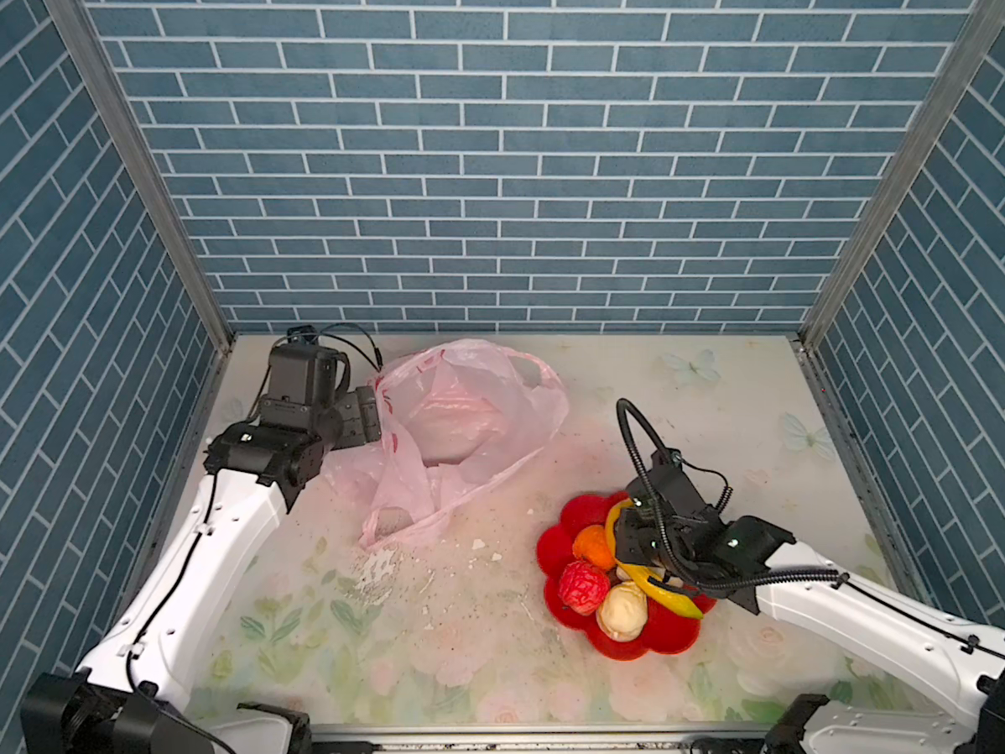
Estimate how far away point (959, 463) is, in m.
0.883
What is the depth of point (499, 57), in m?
0.860
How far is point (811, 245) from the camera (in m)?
1.117
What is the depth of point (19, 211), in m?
0.731
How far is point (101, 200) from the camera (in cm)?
89.7
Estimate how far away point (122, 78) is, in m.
0.882
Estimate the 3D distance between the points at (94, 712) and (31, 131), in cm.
69.2
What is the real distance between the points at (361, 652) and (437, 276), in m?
0.661
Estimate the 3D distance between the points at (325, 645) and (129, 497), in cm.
39.7
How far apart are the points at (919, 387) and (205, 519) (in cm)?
101.9
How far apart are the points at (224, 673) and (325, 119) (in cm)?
80.4
